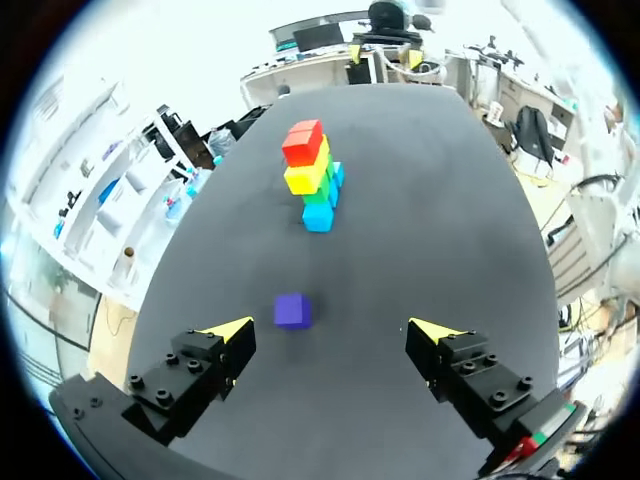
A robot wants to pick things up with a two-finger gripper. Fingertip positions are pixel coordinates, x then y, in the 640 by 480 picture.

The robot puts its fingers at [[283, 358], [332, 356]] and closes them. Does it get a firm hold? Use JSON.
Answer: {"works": false, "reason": "misses"}

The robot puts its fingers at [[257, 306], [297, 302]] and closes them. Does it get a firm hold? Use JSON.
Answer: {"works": false, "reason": "finger_hits_object"}

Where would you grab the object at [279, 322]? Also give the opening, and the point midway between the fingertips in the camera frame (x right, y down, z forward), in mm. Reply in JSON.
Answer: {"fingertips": [[265, 309], [331, 319]], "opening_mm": 79, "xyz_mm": [-37, 76, 219]}

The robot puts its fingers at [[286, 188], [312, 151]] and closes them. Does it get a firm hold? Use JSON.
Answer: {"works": false, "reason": "finger_hits_object"}

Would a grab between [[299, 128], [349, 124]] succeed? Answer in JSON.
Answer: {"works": false, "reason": "misses"}

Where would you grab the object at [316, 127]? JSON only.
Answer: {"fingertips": [[282, 156], [333, 153]]}

